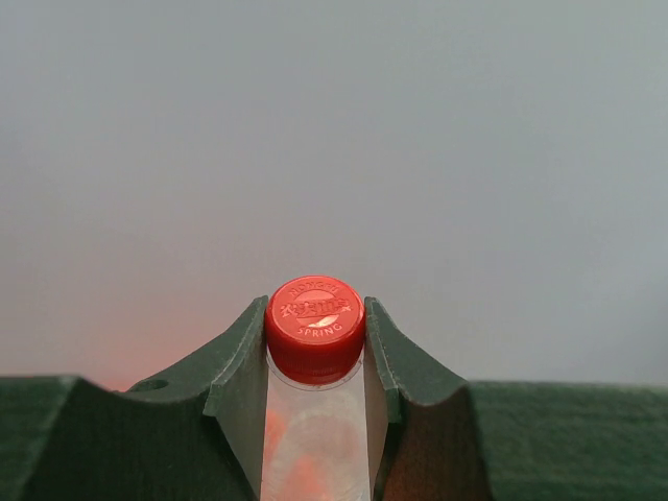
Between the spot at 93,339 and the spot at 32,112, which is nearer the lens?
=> spot at 32,112
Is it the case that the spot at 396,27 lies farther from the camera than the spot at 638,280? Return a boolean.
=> False
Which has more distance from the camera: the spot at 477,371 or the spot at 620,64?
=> spot at 477,371
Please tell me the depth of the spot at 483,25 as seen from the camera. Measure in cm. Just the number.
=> 43
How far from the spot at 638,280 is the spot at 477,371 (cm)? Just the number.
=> 27
